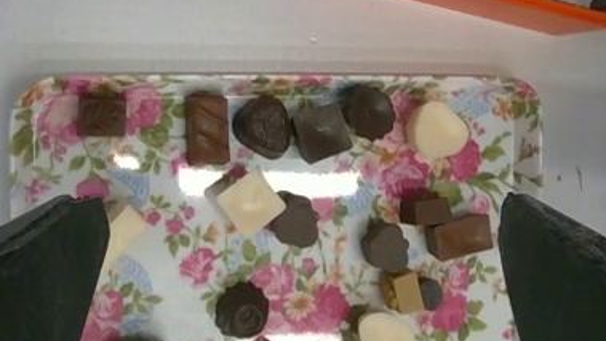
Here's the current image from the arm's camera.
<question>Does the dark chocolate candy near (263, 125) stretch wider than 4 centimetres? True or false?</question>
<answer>false</answer>
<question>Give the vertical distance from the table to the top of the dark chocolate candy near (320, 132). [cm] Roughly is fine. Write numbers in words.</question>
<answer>two centimetres</answer>
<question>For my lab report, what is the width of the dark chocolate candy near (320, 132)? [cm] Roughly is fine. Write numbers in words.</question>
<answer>three centimetres</answer>
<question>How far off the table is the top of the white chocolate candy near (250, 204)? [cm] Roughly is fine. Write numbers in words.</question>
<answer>two centimetres</answer>
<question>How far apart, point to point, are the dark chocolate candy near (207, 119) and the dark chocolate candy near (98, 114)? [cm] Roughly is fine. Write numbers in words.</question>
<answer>five centimetres</answer>
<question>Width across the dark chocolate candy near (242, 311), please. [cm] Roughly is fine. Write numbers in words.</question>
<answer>three centimetres</answer>
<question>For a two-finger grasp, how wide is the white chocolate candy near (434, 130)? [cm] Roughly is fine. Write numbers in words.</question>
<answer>three centimetres</answer>
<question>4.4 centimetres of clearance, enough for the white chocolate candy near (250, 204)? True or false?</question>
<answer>true</answer>
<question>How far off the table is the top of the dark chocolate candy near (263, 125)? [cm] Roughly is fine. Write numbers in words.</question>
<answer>two centimetres</answer>
